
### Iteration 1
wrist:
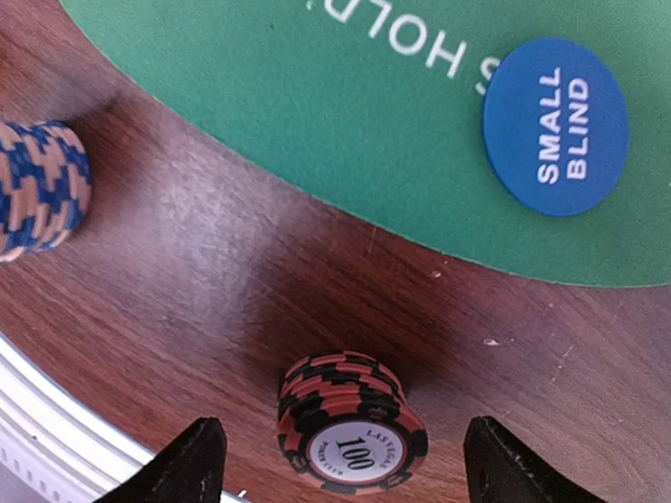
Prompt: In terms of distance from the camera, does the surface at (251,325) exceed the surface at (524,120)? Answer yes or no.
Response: Yes

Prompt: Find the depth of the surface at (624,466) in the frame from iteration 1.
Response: 13 cm

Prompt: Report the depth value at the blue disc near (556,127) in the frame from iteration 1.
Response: 8 cm


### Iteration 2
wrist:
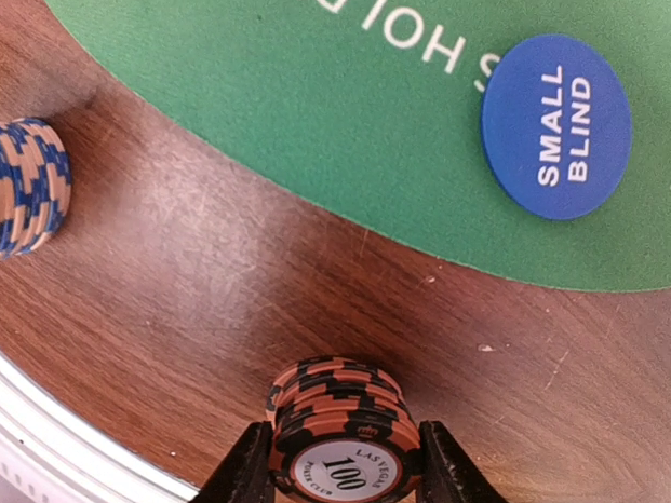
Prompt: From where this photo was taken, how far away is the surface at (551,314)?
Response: 10 cm

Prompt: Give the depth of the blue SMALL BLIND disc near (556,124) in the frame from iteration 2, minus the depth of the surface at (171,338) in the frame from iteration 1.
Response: -3 cm

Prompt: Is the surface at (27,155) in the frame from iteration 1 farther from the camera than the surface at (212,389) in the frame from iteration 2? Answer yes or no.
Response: No

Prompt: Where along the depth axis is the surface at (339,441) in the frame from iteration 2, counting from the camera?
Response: 7 cm

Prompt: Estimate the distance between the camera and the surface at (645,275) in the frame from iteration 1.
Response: 10 cm

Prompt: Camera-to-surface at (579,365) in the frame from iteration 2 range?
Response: 11 cm

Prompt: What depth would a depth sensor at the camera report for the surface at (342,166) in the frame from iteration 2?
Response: 8 cm

